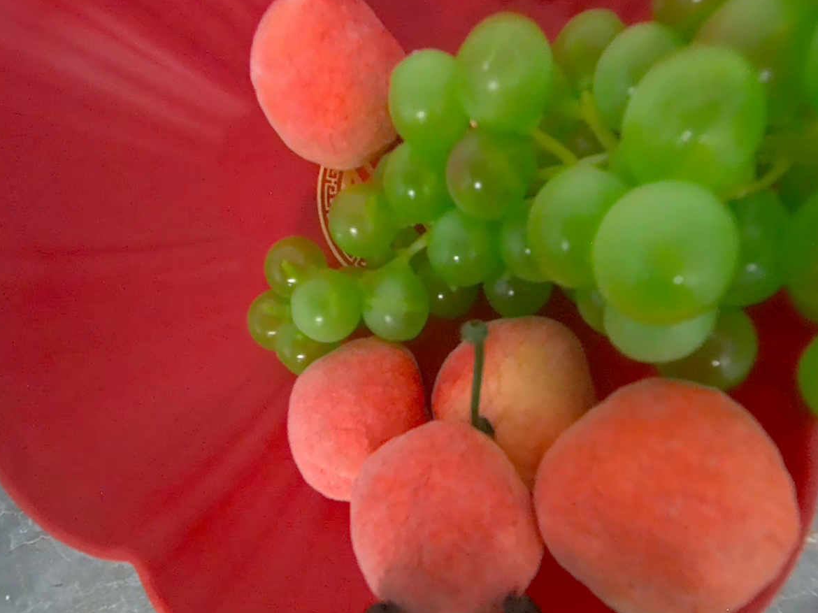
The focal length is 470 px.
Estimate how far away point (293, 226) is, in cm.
16.2
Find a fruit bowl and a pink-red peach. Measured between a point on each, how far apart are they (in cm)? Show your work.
Fruit bowl: pixel (111, 184), depth ~ 15.2 cm
Pink-red peach: pixel (359, 399), depth ~ 11.7 cm
Offset across the image ~ 10.7 cm
Depth offset = 15.2 - 11.7 = 3.5 cm
Distance = sqrt(offset across the image**2 + depth offset**2) = sqrt(10.7**2 + 3.5**2) = 11.3 cm
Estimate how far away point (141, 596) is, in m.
0.186
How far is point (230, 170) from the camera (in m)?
0.164
